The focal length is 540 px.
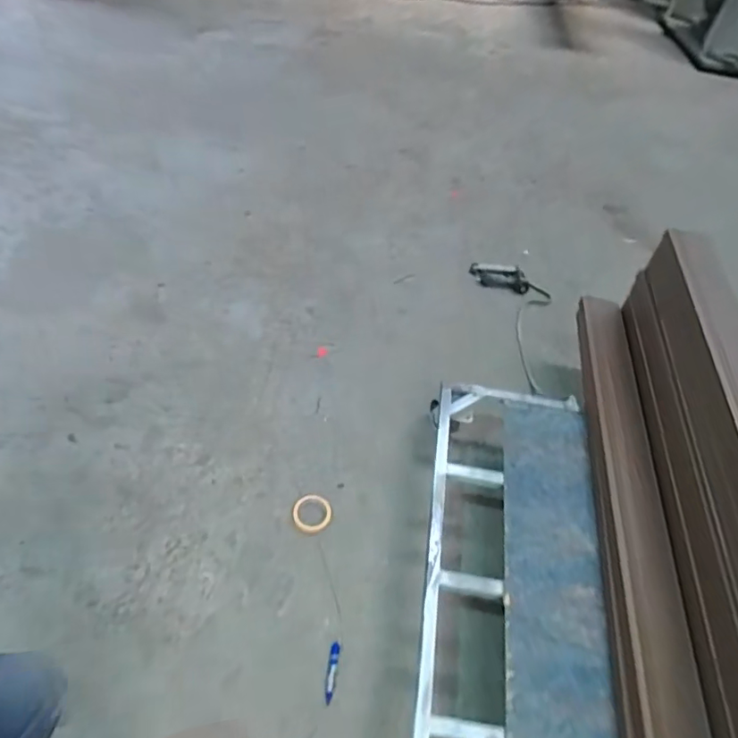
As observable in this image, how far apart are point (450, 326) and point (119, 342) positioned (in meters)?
1.207

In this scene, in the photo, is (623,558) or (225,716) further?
(623,558)

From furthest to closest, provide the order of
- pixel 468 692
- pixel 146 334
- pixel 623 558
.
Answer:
pixel 146 334
pixel 623 558
pixel 468 692

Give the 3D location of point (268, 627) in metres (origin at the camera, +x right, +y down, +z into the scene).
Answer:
(-0.245, 0.631, 1.322)

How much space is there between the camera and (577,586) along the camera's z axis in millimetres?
1267

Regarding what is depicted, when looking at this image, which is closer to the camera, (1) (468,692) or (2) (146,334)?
(1) (468,692)

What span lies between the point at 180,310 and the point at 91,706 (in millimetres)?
1260

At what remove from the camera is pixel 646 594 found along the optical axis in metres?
1.435

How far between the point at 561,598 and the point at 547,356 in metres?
1.010

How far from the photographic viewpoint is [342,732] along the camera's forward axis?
1.195 m

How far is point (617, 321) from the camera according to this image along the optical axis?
1702 mm

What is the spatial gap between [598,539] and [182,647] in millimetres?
1040

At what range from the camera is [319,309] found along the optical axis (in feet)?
6.796

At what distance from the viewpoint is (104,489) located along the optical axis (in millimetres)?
1502

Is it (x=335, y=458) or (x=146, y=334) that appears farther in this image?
(x=146, y=334)

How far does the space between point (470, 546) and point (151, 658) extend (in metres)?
0.884

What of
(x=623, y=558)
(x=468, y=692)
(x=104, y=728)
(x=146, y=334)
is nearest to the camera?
(x=104, y=728)

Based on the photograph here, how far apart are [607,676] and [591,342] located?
37.41 inches

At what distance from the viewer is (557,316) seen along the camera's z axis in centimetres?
222.5

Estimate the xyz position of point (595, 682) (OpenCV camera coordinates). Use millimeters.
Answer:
(471, 651, 1128)

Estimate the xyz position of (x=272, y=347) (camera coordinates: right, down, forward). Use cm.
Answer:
(-34.0, -7.7, 190.1)

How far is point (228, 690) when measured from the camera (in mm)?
1257

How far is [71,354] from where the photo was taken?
1.865 metres
